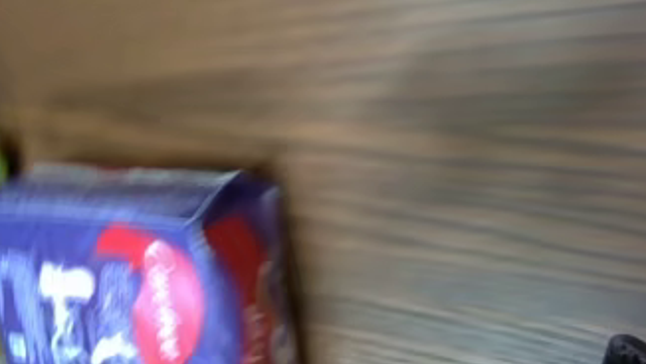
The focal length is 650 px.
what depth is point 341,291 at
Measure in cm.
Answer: Around 25.8 centimeters.
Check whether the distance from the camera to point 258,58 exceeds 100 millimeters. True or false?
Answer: True
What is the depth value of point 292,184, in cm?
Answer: 25.4 centimeters.
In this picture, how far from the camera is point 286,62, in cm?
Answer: I'd estimate 24.1 centimeters.
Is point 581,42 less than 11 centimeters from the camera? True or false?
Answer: False
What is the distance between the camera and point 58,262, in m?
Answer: Estimated at 0.228 meters.
